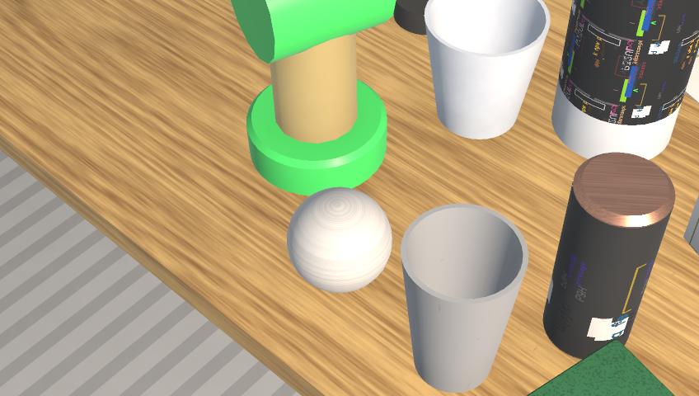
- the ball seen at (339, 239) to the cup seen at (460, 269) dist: 7.4 cm
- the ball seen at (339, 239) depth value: 59.9 cm
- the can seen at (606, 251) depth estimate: 52.8 cm
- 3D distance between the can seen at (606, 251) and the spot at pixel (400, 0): 35.5 cm
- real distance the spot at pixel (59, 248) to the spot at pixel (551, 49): 106.3 cm
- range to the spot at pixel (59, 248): 163.0 cm
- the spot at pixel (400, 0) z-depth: 81.3 cm
